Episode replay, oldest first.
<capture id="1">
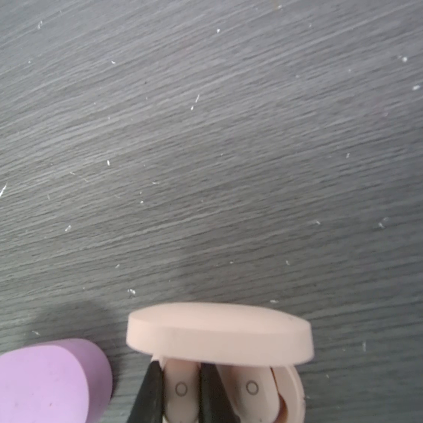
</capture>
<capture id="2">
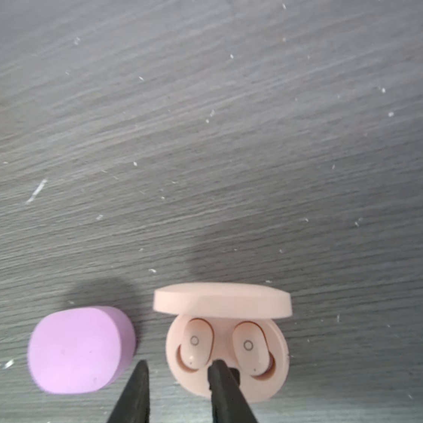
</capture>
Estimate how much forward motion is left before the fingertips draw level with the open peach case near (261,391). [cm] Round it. 1
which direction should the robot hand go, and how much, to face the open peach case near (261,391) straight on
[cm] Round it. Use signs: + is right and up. 4, -3
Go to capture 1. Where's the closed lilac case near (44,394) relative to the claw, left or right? left
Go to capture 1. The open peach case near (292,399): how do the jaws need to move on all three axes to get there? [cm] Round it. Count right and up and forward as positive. 4, 0, -1
